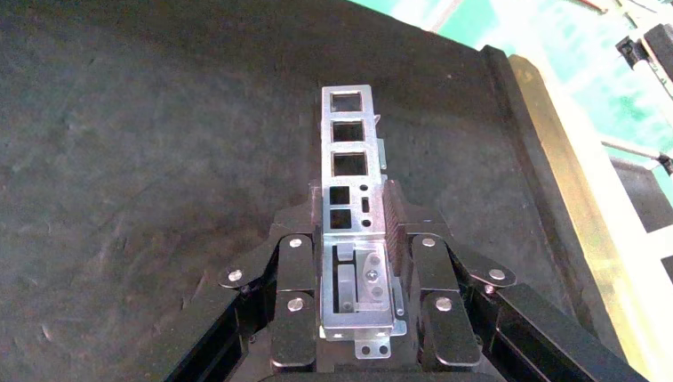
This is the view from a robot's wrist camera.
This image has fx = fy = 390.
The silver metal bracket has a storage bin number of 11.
Input: nearer the camera? the surface at (416, 132) or the surface at (318, 132)
Reply in plain English.
Output: Between the surface at (416, 132) and the surface at (318, 132), the one that comes first in depth is the surface at (318, 132).
Input: What depth does the camera see the point near (132, 197) at, in inches? Reply in plain English.
Output: Looking through the camera, the point near (132, 197) is about 6 inches away.
Input: Estimate how far from the lens the surface at (161, 235) is. I need it in inches. Reply in plain English.
Output: From the viewpoint of this photo, the surface at (161, 235) is 6 inches away.
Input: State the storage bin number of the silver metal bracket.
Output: The storage bin number of the silver metal bracket is 11.
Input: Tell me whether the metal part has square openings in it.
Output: Yes, it does.
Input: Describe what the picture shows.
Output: A black two-fingered gripper holds a long silver metal bracket with cutouts above a dark surface, with a yellowish edge and a pale green area off to the right.
Input: In terms of distance to the camera, which is greater: the surface at (109, 300) or the surface at (297, 255)? Reply in plain English.
Output: Comparing the surface at (297, 255) and the surface at (109, 300), the more distant object is the surface at (109, 300).
